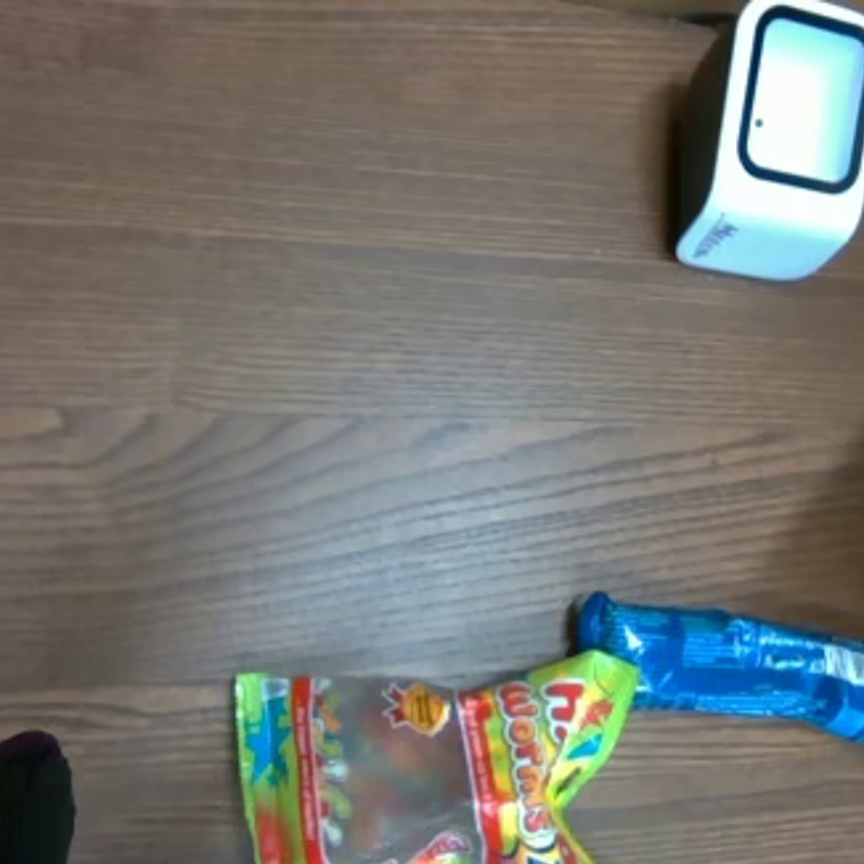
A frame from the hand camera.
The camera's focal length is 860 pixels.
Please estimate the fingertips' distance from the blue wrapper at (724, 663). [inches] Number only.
13.6

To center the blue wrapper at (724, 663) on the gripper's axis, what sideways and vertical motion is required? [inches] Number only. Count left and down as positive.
(-4.1, 7.6)

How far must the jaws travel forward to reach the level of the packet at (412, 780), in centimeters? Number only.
20.0

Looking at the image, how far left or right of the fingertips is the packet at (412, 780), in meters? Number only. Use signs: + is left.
0.042

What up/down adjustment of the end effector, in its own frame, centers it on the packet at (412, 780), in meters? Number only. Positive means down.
0.202

